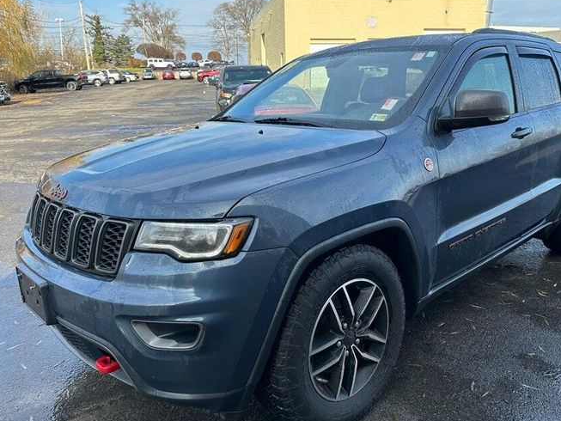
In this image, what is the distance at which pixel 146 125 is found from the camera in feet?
56.7

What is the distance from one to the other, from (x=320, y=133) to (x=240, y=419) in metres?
1.53

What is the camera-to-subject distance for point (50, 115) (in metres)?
22.7

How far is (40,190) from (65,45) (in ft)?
245

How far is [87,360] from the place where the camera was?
2.31 metres

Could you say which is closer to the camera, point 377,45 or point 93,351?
point 93,351

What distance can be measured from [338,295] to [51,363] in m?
1.96

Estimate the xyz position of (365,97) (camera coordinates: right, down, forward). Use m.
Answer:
(0.53, -0.70, 3.07)

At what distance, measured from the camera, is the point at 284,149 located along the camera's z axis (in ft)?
7.96

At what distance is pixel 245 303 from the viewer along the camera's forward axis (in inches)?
74.9

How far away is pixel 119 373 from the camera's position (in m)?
2.11

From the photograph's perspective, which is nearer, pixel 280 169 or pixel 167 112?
pixel 280 169

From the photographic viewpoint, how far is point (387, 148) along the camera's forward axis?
8.09 feet

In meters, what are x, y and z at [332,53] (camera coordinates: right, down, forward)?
(0.39, -1.18, 3.75)

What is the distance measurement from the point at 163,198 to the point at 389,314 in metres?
1.28

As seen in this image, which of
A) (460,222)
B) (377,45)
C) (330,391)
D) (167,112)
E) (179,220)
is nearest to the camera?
(179,220)

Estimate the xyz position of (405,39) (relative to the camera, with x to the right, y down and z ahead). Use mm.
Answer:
(866, -1183, 3398)

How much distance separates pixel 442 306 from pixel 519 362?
0.80 metres

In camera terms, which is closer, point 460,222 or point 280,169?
point 280,169

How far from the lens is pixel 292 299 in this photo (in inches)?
82.1

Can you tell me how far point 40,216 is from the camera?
2.55 metres

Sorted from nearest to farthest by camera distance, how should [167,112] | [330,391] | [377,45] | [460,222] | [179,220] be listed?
[179,220], [330,391], [460,222], [377,45], [167,112]

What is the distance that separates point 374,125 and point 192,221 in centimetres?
126
